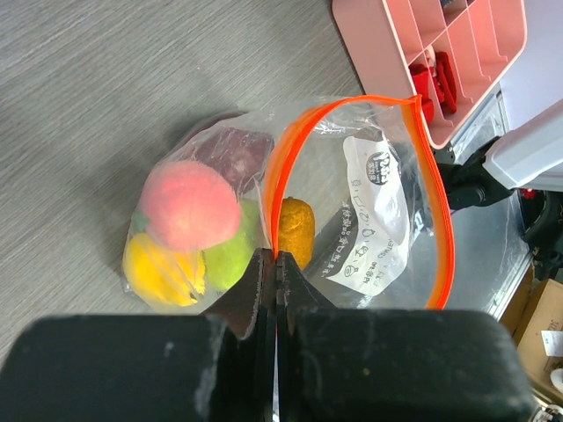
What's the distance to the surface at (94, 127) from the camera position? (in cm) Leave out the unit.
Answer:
30
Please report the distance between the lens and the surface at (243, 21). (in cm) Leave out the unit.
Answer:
36
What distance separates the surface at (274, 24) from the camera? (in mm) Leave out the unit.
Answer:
380
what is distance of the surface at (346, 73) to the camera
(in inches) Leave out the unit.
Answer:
18
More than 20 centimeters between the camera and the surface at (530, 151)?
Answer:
yes
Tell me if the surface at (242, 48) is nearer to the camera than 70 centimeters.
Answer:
yes
